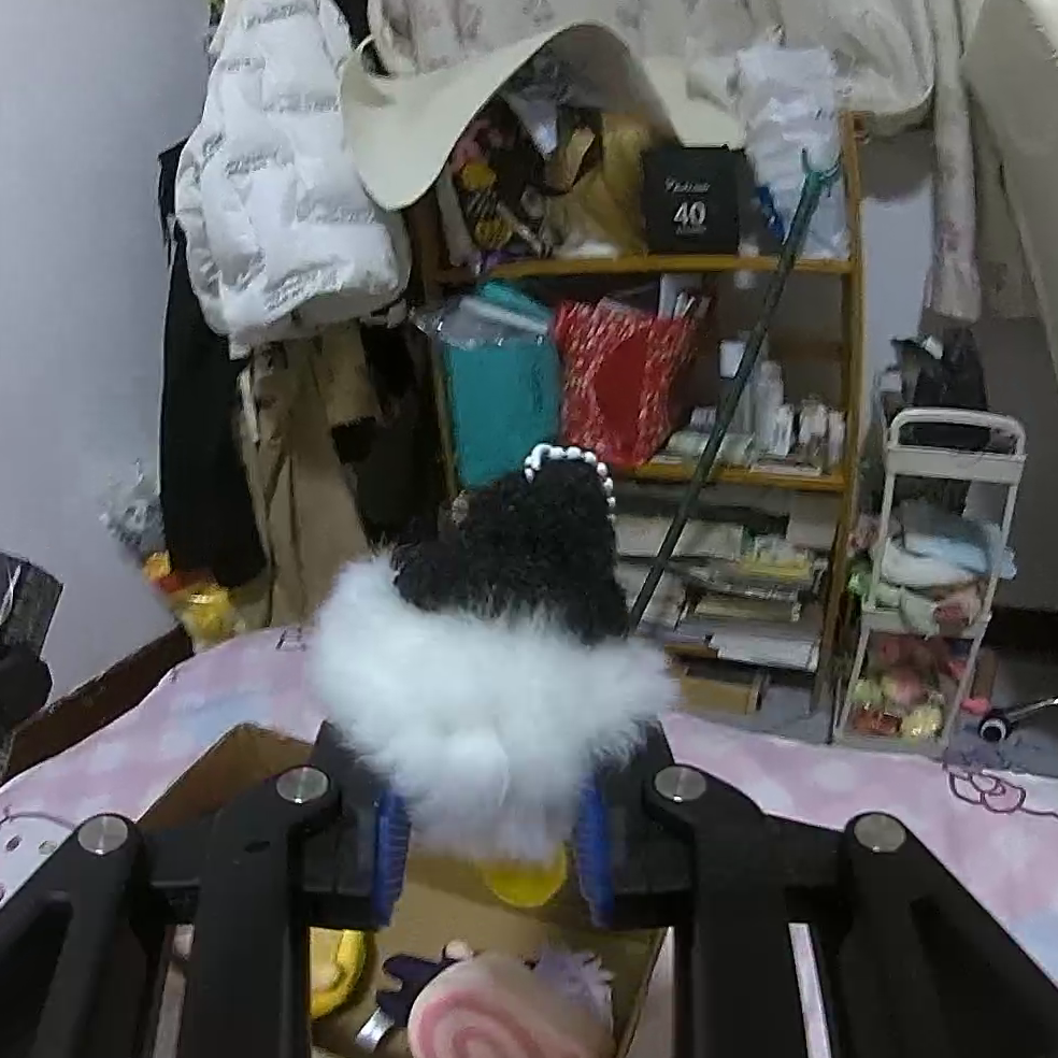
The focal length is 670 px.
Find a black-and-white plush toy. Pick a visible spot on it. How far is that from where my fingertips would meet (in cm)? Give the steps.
Where the fingertips would meet: at (494, 671), depth ≈ 12.9 cm
Black-and-white plush toy: at (477, 665), depth ≈ 8.6 cm
Ahead = object depth - fingertip depth = 8.6 - 12.9 = -4.3 cm
Right of the fingertips ≈ -0.3 cm
Down from the fingertips ≈ -1.3 cm
Distance = sqrt(ahead^2 + right^2 + down^2) = sqrt((-4.3)^2 + (-0.3)^2 + (-1.3)^2) = 4.5 cm
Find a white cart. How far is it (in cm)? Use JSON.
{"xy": [997, 470], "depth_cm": 64.0}
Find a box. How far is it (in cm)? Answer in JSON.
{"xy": [441, 906], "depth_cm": 33.0}
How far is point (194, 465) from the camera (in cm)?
107.6
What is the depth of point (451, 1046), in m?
0.18
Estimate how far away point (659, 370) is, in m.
0.98
